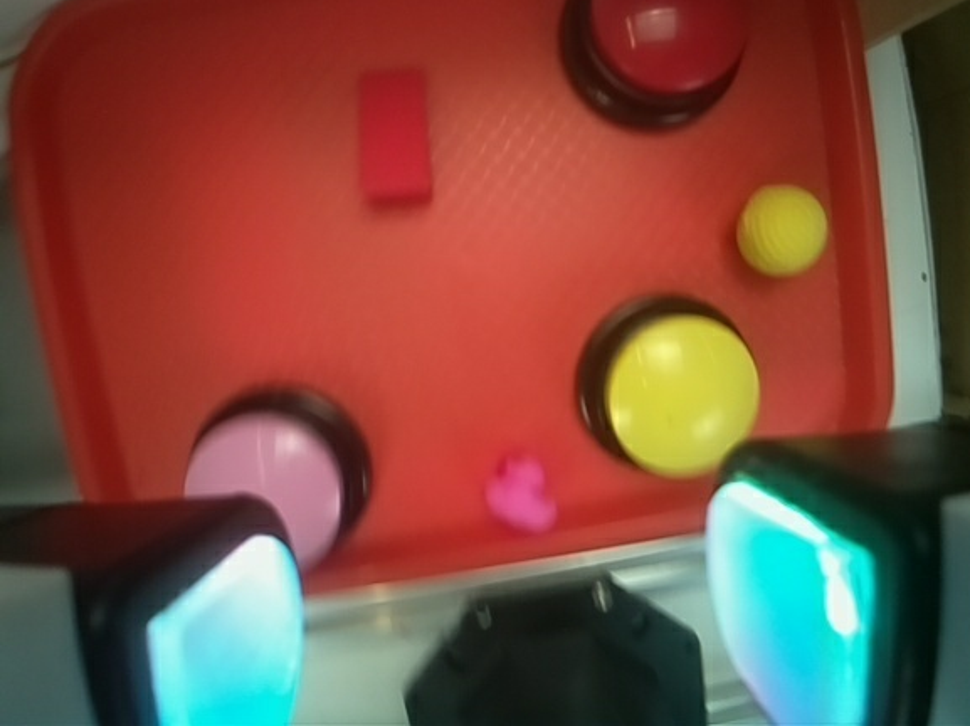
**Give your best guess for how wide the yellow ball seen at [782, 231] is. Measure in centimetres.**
I'd estimate 3.7 centimetres.

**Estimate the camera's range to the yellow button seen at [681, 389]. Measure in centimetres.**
I'd estimate 23.5 centimetres.

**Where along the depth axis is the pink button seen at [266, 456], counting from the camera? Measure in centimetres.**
22.9 centimetres.

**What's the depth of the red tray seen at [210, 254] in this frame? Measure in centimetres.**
The depth is 25.3 centimetres.

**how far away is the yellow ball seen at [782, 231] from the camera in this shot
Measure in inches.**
Roughly 9.2 inches from the viewpoint.

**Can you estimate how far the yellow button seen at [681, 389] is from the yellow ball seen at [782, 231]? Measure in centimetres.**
I get 8.0 centimetres.

